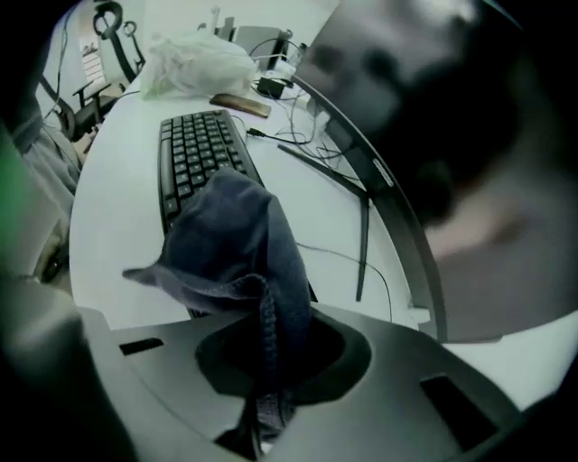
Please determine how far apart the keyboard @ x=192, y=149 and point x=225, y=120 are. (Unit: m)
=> Around 0.100 metres, point to point.
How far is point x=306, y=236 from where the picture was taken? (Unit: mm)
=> I'd say 207 millimetres.
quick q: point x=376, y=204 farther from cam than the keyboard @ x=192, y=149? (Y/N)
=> Y
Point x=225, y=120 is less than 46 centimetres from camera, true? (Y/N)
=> Y
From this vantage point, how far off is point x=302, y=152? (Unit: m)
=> I'd say 0.283 metres.
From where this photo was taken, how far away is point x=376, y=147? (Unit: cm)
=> Somewhere near 16.6 centimetres.
